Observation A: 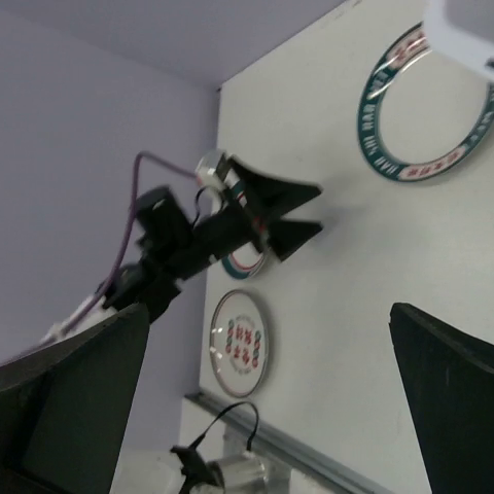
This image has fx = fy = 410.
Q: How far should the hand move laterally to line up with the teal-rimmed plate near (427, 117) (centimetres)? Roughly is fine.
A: 20 to the right
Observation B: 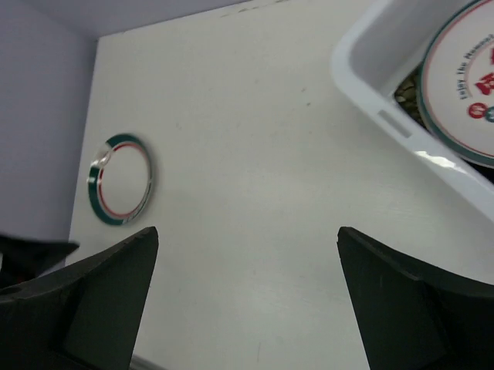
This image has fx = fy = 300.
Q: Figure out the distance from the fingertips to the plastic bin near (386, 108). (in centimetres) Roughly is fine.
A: 22
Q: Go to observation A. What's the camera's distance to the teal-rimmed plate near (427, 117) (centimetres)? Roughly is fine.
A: 49
